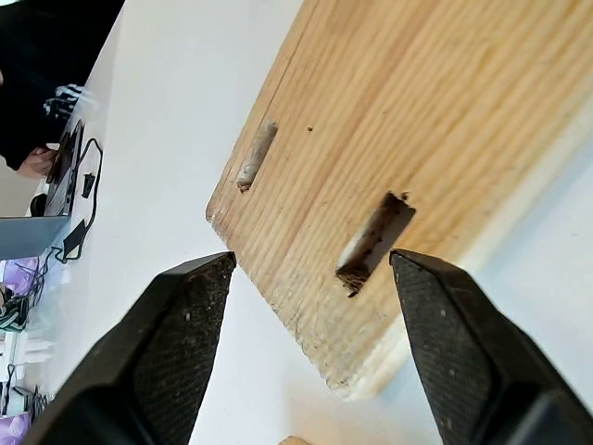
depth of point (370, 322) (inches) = 4.2
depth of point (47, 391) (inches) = 17.8
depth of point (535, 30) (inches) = 3.4
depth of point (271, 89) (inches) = 6.7
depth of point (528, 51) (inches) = 3.4
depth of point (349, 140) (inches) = 5.0
